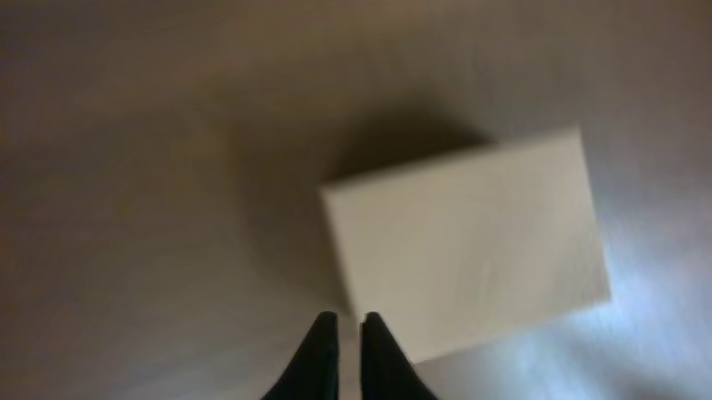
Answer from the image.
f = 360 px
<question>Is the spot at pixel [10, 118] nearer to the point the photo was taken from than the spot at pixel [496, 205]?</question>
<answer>no</answer>
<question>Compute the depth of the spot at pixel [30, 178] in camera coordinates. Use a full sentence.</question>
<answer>The distance between the lens and the spot at pixel [30, 178] is 31.0 centimeters.</answer>
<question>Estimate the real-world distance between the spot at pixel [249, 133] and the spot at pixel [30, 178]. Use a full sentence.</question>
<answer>The straight-line distance between the spot at pixel [249, 133] and the spot at pixel [30, 178] is 19.1 centimeters.</answer>
